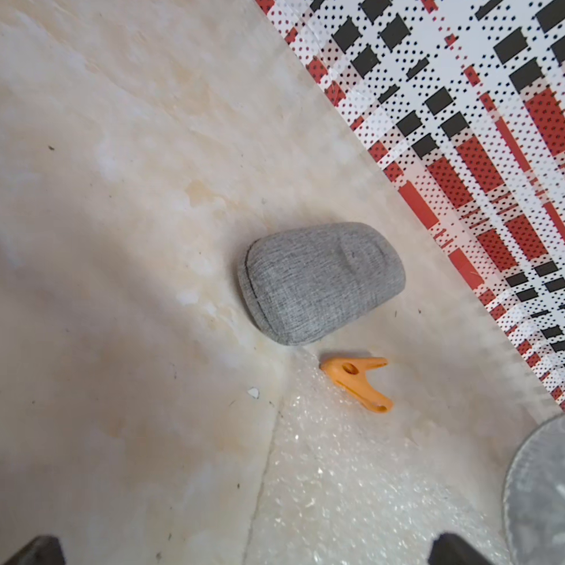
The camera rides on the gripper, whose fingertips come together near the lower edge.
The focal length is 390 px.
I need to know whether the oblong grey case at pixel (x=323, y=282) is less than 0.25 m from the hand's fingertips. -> yes
